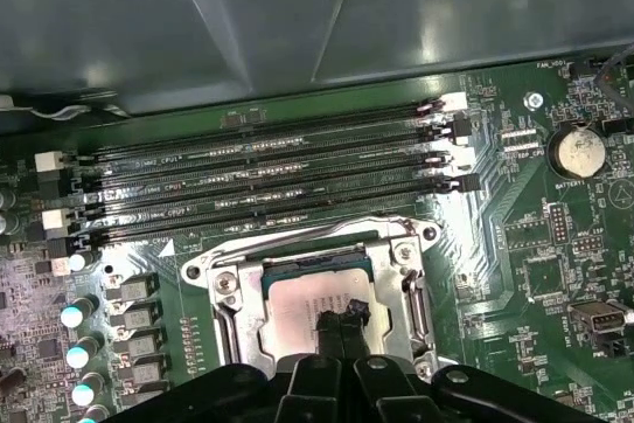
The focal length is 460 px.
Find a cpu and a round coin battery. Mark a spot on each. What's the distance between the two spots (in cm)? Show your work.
Cpu: at (319, 292), depth ≈ 17.7 cm
Round coin battery: at (580, 147), depth ≈ 18.8 cm
Gap across the image ≈ 12.1 cm
Depth gap = 18.8 − 17.7 = 1.1 cm
Straight-line distance = √(gap across the image² + depth gap²) = √(12.1² + 1.1²) = 12.1 cm
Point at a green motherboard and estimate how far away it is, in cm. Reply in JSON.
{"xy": [547, 250], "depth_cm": 19.2}
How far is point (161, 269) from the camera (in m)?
0.181
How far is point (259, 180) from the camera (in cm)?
18.3
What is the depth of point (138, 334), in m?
0.175
